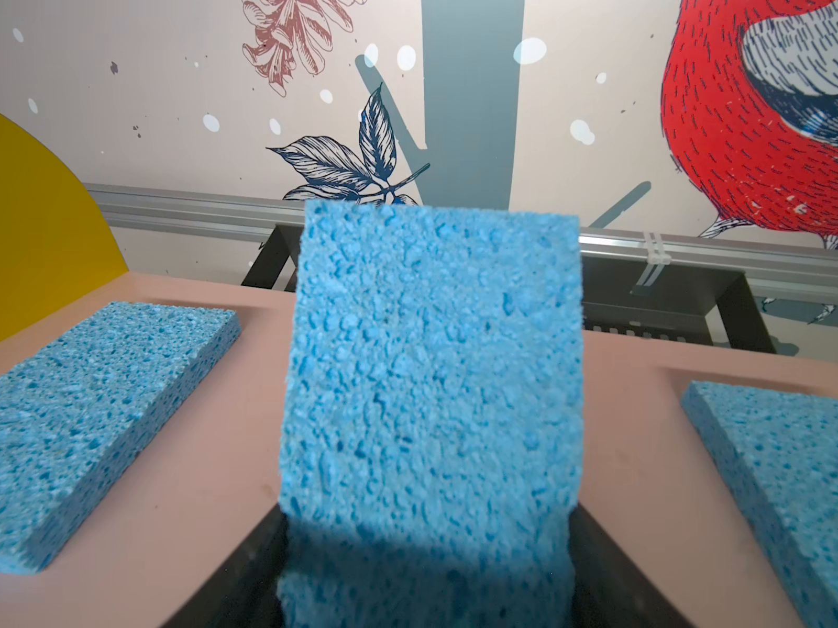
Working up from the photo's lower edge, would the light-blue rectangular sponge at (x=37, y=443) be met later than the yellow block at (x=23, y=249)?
No.
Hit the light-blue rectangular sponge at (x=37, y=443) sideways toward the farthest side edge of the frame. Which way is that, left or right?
Right.
